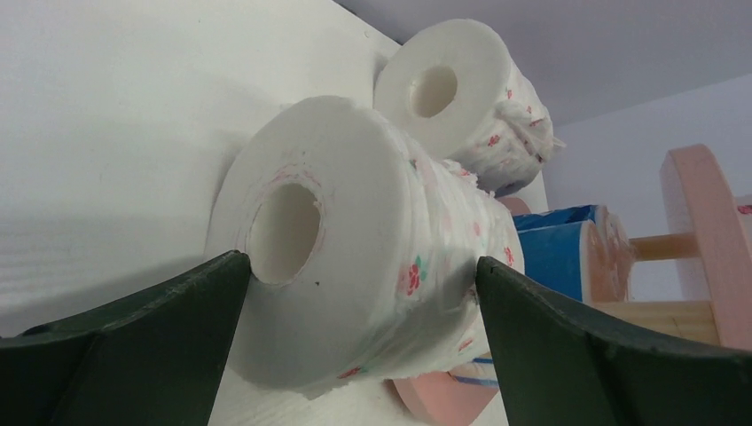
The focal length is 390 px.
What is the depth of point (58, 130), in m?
0.136
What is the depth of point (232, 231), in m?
0.163
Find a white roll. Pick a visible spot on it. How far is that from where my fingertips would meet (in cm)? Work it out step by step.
Where the fingertips would meet: pixel (360, 261), depth: about 14.9 cm
White roll: pixel (364, 230), depth: about 12.3 cm
Ahead = object depth - fingertip depth = 12.3 - 14.9 = -2.6 cm
Right of the fingertips: about 0.2 cm
Down from the fingertips: about -1.3 cm
Straight-line distance = sqrt(ahead^2 + right^2 + down^2) = sqrt((-2.6)^2 + 0.2^2 + (-1.3)^2) = 2.9 cm
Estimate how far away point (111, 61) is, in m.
0.154
